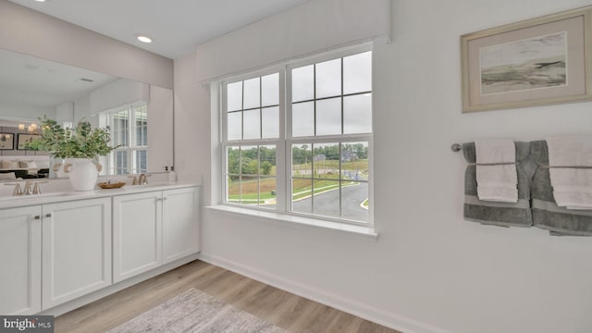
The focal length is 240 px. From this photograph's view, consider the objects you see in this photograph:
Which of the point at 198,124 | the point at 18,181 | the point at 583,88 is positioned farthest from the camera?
the point at 198,124

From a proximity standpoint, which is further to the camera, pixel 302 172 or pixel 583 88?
pixel 302 172

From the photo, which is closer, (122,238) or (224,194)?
(122,238)

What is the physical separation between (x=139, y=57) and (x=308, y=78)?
207 centimetres

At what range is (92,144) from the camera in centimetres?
225

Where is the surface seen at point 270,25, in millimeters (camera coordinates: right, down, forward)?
(-234, -1296, 2184)

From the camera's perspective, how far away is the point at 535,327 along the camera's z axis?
1334 millimetres

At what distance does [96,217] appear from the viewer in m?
2.00

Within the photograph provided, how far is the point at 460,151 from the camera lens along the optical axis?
1.50 metres

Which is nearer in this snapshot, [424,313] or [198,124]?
[424,313]

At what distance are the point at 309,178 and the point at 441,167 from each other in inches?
42.0

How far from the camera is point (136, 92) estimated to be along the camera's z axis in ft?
9.11

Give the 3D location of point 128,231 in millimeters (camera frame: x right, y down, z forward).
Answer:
(-1560, 606, 2209)

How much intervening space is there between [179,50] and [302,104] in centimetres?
177

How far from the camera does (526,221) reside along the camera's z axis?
1.29 meters

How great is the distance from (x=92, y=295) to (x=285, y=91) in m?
2.48

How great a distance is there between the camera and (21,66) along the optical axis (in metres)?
2.02

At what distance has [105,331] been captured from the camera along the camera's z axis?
5.49ft

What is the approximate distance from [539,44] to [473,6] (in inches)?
16.8

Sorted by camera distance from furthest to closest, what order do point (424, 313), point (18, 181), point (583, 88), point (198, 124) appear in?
1. point (198, 124)
2. point (18, 181)
3. point (424, 313)
4. point (583, 88)

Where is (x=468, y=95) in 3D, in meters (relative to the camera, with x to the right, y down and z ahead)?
(1.07, -0.44, 1.47)

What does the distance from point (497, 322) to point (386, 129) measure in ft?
4.45

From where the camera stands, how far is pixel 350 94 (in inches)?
78.4
